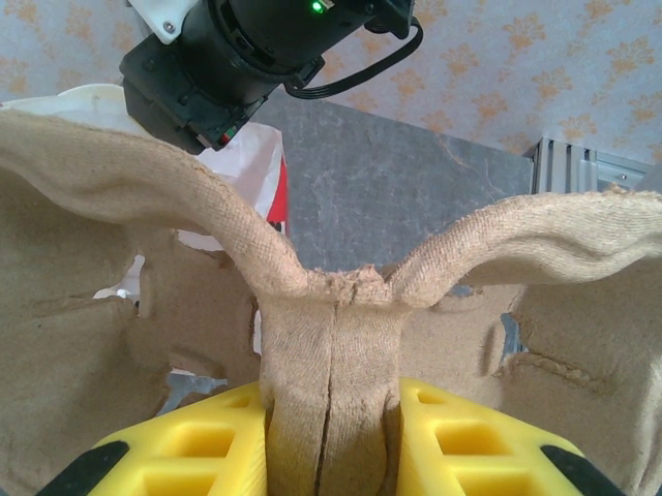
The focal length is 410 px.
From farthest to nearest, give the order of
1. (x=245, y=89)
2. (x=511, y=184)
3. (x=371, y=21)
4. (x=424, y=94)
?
(x=424, y=94) → (x=511, y=184) → (x=245, y=89) → (x=371, y=21)

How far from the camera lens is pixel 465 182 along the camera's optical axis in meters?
0.627

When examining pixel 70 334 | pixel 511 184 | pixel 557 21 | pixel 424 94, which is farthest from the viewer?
pixel 424 94

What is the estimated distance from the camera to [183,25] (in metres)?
0.216

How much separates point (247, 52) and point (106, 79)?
0.644 m

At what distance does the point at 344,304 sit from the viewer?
66 millimetres

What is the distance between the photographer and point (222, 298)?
0.109 metres

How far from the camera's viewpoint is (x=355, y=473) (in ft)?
0.230

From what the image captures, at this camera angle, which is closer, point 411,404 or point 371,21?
point 411,404

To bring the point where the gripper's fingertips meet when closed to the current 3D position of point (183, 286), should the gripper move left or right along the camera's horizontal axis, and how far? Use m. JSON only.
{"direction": "left", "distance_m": 0.041}

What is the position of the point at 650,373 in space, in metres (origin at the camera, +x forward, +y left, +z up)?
(0.104, -0.084, -0.032)

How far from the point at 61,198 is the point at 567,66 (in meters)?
0.694

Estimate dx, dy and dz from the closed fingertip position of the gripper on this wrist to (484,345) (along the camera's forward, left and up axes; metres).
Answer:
(0.033, -0.048, 0.004)

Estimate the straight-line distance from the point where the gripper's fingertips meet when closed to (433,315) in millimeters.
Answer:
40

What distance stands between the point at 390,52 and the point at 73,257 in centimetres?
66.0

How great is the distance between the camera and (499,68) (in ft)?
2.030

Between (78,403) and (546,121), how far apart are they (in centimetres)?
74.1

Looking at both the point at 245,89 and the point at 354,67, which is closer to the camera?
the point at 245,89

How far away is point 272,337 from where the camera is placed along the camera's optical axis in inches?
2.76

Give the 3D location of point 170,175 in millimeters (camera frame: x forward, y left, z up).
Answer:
(64, 25, 12)

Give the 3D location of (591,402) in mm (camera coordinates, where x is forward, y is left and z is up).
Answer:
(114, -75, -44)

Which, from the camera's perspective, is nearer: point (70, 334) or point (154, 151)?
point (154, 151)

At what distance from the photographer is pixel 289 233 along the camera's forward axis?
0.557 m

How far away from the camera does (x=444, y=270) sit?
6.6 centimetres

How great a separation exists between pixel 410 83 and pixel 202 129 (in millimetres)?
551

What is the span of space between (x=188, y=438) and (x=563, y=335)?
0.354ft

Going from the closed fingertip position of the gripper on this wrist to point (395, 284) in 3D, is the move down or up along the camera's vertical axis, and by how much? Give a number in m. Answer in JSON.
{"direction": "up", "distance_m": 0.029}
